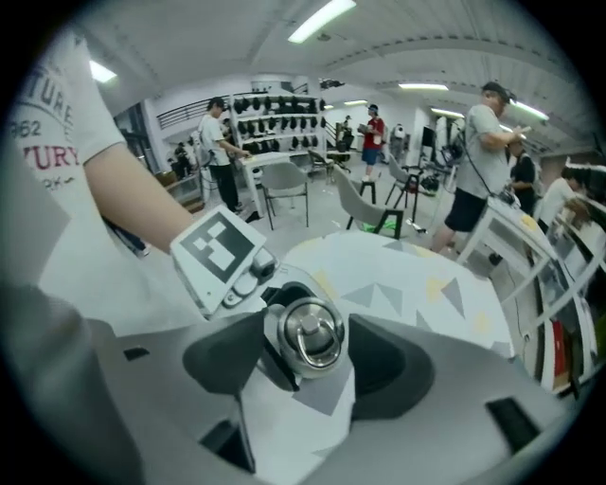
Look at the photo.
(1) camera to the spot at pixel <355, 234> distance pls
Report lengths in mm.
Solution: 403mm
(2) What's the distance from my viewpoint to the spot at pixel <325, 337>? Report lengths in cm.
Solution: 9.1cm
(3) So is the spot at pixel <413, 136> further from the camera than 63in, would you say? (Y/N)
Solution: Y
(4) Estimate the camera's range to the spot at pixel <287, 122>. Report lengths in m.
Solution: 2.336m
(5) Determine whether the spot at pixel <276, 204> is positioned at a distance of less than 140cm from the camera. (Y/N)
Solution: N
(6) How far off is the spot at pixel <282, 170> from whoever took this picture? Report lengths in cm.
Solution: 116.5cm
